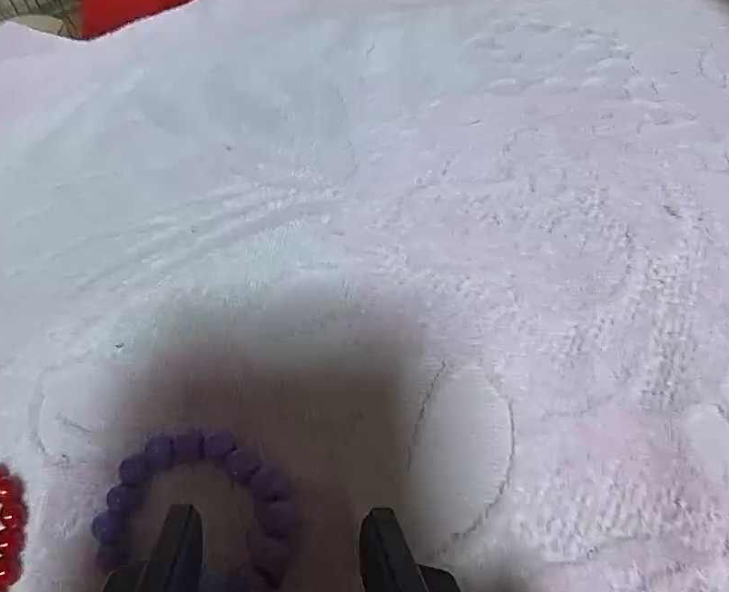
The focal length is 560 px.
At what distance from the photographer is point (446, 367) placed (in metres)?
0.159

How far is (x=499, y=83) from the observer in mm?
252

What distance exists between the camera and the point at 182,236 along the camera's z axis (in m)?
0.212

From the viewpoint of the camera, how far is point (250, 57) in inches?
12.64

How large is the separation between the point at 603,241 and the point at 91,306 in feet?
0.618

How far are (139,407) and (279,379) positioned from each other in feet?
0.152

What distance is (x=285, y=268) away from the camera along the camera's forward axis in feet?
0.624

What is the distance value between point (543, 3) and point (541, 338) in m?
0.262

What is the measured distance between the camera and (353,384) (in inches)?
6.23

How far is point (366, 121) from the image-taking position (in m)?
0.243

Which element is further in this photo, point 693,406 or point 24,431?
point 24,431

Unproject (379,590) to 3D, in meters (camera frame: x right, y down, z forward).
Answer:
(0.004, 0.054, 0.094)

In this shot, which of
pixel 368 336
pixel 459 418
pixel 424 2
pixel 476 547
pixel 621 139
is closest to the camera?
pixel 476 547

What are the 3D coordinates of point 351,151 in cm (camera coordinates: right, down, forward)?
(-0.4, -6.1, 23.0)

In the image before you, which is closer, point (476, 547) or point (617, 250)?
point (476, 547)

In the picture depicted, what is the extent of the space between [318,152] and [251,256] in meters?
0.064

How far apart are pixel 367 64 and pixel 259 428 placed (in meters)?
0.209

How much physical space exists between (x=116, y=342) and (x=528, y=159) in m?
0.170

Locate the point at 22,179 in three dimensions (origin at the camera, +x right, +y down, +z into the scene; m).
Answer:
(-0.204, -0.079, 0.291)

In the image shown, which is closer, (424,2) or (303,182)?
(303,182)

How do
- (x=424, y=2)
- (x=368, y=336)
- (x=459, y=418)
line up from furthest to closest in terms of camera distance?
(x=424, y=2) > (x=368, y=336) > (x=459, y=418)

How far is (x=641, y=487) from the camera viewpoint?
5.04 inches

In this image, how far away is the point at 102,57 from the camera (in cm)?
40.7
